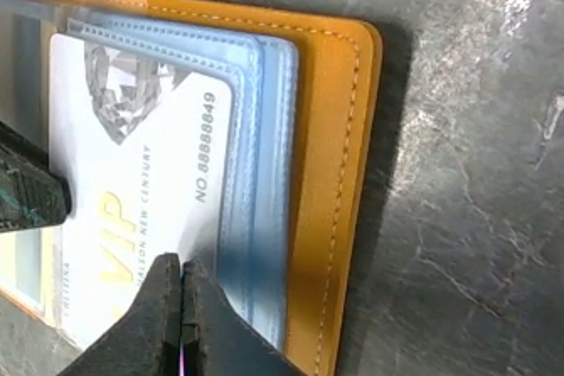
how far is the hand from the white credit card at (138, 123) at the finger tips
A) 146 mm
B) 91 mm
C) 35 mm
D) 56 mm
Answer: C
